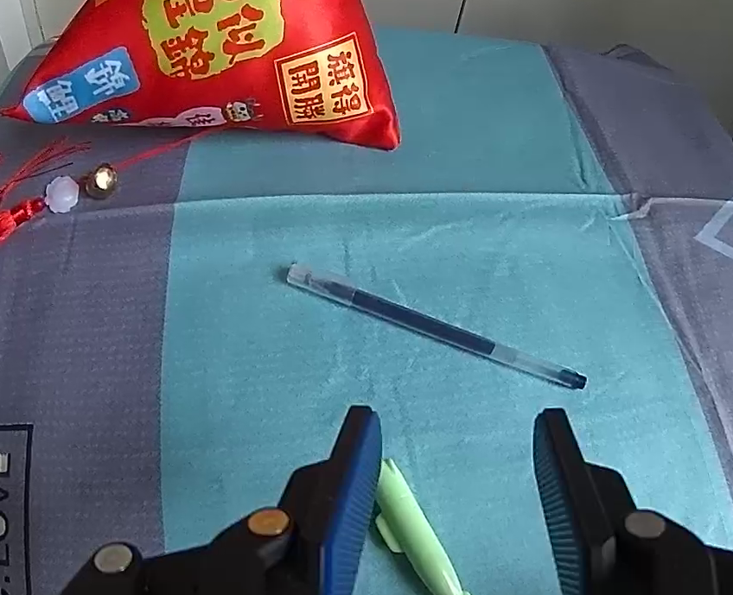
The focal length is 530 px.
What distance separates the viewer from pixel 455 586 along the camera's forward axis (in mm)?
172

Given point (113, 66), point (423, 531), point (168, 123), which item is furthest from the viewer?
point (168, 123)

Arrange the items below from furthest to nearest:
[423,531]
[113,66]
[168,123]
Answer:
[168,123]
[113,66]
[423,531]

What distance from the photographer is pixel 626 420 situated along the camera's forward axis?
0.714 feet

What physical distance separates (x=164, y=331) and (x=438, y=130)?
19.3cm

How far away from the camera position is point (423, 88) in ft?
1.076

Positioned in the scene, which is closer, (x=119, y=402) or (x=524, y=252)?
(x=119, y=402)

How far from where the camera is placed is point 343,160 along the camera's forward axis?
0.936 ft

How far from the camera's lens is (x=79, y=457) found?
190mm

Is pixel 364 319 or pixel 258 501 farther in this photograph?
pixel 364 319

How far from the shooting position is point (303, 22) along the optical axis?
0.730 ft

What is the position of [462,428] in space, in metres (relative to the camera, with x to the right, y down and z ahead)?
(0.039, 0.055, 0.213)

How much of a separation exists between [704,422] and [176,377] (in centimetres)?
24.7

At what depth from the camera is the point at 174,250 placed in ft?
0.804

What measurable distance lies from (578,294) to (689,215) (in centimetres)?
11.7

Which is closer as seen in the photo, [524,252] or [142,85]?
[142,85]

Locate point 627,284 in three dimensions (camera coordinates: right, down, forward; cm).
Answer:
(13.8, -0.7, 25.9)

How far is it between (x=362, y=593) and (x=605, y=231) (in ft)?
0.741

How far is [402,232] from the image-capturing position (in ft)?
0.860

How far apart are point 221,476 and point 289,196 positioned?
141mm

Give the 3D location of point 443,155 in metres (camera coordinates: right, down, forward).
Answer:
(0.043, -0.082, 0.295)

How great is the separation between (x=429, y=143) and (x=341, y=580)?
0.263 meters

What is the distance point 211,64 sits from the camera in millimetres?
219
